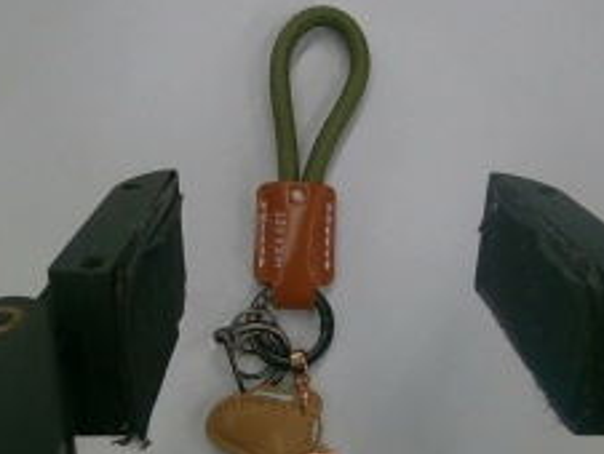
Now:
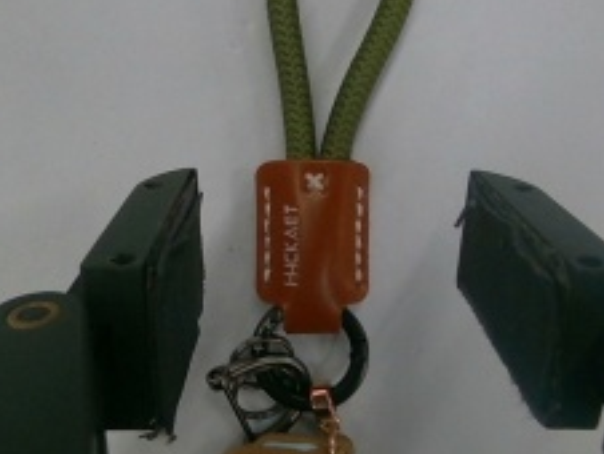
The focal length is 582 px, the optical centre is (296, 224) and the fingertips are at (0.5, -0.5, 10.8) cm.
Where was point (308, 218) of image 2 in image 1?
[293, 221]
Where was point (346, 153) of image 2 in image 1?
[320, 179]
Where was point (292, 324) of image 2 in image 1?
[278, 300]
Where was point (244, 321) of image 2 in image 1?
[243, 295]
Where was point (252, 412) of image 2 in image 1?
[246, 374]
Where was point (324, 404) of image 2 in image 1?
[300, 365]
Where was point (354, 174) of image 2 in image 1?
[325, 194]
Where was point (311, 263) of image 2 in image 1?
[294, 253]
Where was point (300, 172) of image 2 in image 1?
[288, 189]
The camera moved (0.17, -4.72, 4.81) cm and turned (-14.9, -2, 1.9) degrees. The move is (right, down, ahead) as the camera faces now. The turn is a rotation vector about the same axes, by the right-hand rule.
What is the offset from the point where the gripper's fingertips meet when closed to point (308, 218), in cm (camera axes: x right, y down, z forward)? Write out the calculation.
In image 1: (293, 221)
Lens distortion: small
With the camera's turn undone = (293, 221) rotated by (14.9, 2, -1.9) degrees = (311, 66)
Parallax in y = 66 - 218 = -152 px
Pixels from centre = 66 - 224 = -158 px
Depth = (focal length * move down - pixels from centre * move ahead) / parallax = (582 * (-4.72) - (-158) * 4.81) / (-152) = (-2747.04 - (-759.98)) / (-152) = -1987.06 / (-152) = 13.1 cm
Right of the camera = (x - centre x) * depth / focal length = (308 - 296) * 13.1 / 582 = 0.3 cm
Down from the camera = (y - centre y) * depth / focal length = (218 - 224) * 13.1 / 582 = -0.1 cm
From the fingertips = (right, down, depth) - fingertips = (0.3, -0.1, 13.1) - (0.5, -0.5, 10.8) = (-0.2, 0.4, 2.3) cm
If I closed now, would that point be between the fingertips? no
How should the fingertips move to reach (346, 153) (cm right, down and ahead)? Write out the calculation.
In image 1: (320, 179)
Lens distortion: small
With the camera's turn undone = (320, 179) rotated by (14.9, 2, -1.9) degrees = (338, 18)
Parallax in y = 18 - 153 = -135 px
Pixels from centre = 18 - 224 = -206 px
Depth = (focal length * move down - pixels from centre * move ahead) / parallax = (582 * (-4.72) - (-206) * 4.81) / (-135) = (-2747.04 - (-990.86)) / (-135) = -1756.18 / (-135) = 13.0 cm
Right of the camera = (x - centre x) * depth / focal length = (346 - 296) * 13.0 / 582 = 1.1 cm
Down from the camera = (y - centre y) * depth / focal length = (153 - 224) * 13.0 / 582 = -1.6 cm
From the fingertips = (right, down, depth) - fingertips = (1.1, -1.6, 13.0) - (0.5, -0.5, 10.8) = (0.6, -1.1, 2.2) cm
If I closed now, would that point be between the fingertips? no
